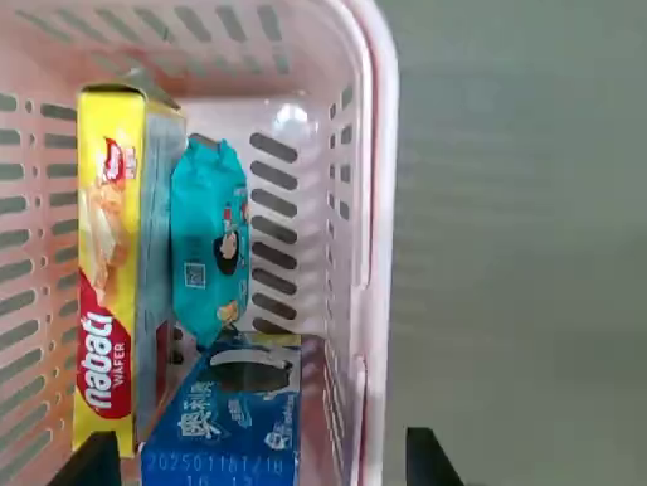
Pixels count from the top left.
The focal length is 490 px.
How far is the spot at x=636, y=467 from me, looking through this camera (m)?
The camera is 0.362 meters from the spot at x=636, y=467.

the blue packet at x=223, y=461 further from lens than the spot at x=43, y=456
no

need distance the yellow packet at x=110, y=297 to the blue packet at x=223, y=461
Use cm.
Close to 11.3 centimeters.

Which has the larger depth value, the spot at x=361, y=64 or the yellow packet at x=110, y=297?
Looks like the yellow packet at x=110, y=297.

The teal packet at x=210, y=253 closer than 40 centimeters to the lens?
yes

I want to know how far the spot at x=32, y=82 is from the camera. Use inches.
That's 9.7 inches.

